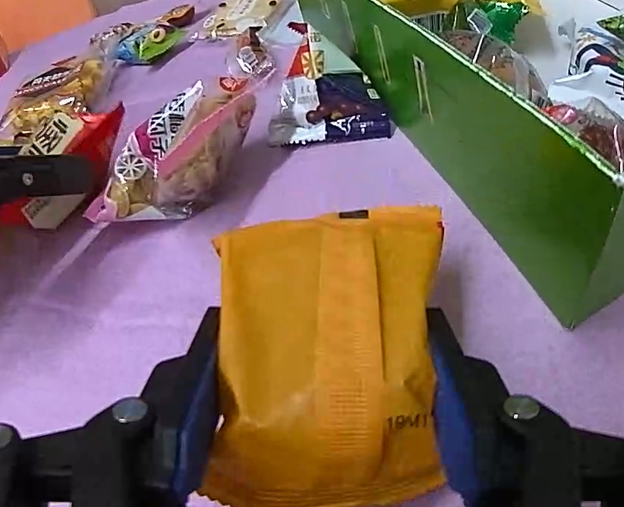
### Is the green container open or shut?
Open at the top

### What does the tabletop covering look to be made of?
It looks like a smooth purple cloth or sheet.

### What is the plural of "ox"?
Oxen

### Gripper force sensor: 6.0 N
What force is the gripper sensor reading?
6.0 N

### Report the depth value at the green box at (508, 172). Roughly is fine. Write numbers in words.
five inches

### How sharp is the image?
It is somewhat soft and grainy, but the main objects are still clear.

